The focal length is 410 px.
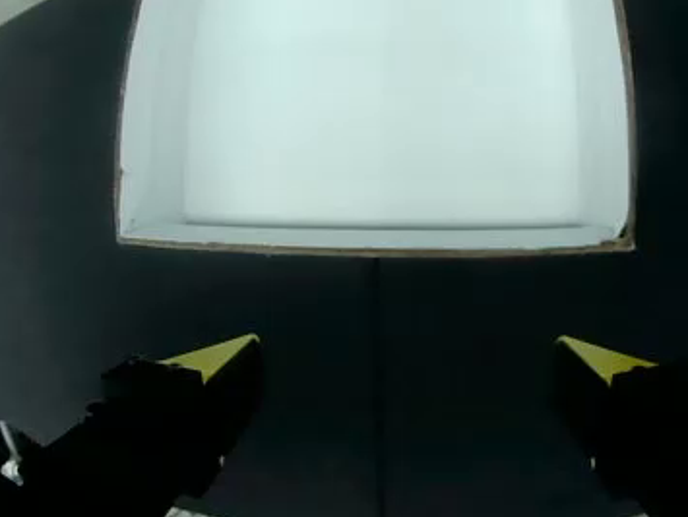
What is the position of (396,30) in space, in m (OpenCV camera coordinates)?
(0.041, -0.200, 0.318)

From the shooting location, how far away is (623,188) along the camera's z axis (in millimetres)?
227

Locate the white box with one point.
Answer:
[373,235]

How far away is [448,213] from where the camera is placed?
337 mm

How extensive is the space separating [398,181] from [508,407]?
0.242 metres

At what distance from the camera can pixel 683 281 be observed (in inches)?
12.11

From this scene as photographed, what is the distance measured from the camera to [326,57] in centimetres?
33.3

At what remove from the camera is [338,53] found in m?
0.330

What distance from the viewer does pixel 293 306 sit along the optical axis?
37.6cm

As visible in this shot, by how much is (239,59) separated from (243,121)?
2.42 inches

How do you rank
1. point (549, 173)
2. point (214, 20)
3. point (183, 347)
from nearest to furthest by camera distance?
point (549, 173)
point (214, 20)
point (183, 347)

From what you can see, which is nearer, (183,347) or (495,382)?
(495,382)

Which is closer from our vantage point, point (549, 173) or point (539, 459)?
point (549, 173)

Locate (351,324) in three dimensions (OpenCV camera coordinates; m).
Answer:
(0.006, 0.060, 0.369)

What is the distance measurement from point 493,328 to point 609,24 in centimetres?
27.3

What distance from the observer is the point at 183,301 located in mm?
397

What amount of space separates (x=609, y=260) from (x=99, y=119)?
1.810 ft

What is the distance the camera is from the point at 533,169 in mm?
318
